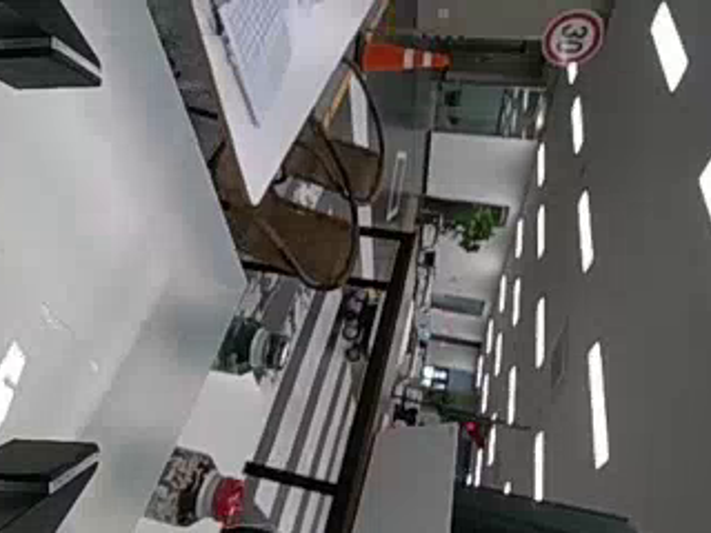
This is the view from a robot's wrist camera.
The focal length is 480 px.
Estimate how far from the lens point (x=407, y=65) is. 4.45 metres
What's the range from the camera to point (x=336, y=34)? 1.35 metres
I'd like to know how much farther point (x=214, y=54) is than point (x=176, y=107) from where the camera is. 0.42 metres
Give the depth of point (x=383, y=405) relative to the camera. 1.59 metres
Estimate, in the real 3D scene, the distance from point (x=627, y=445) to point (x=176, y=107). 4.80 metres
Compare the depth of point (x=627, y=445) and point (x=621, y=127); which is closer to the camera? point (x=627, y=445)
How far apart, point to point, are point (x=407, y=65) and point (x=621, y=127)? 3.03 metres
